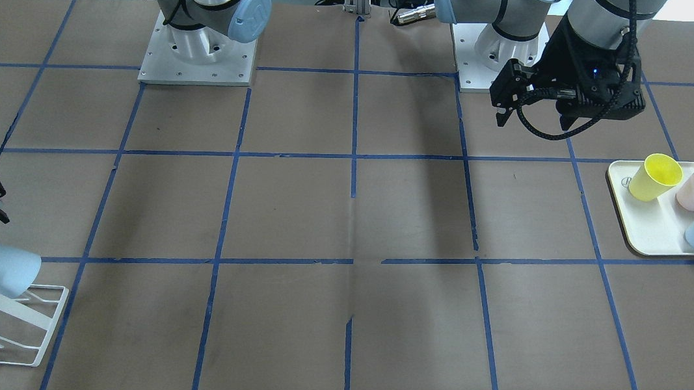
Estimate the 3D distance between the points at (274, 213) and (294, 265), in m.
0.122
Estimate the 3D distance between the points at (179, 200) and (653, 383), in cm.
92.8
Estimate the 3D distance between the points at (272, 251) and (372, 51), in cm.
57.1
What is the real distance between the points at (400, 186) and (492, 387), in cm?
41.2
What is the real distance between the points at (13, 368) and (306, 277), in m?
0.485
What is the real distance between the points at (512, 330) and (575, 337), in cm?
11.1
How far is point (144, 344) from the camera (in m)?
0.763
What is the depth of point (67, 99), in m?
1.008
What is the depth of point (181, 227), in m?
0.870
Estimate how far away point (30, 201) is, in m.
0.881
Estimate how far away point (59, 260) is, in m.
0.829
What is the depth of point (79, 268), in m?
0.822
